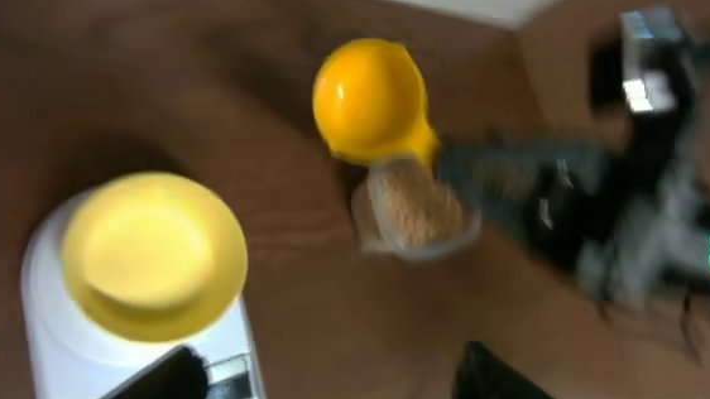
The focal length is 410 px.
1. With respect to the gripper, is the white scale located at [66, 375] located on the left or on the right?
left
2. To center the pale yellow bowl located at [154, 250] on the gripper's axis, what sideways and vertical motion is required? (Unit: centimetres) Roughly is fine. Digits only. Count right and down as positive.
(-14, 8)
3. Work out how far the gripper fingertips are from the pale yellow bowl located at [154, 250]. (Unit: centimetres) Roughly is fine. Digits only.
26
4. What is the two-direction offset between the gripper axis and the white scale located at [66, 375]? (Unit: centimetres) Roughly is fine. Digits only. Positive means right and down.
(-18, 15)
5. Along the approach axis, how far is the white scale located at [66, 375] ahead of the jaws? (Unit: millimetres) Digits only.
135
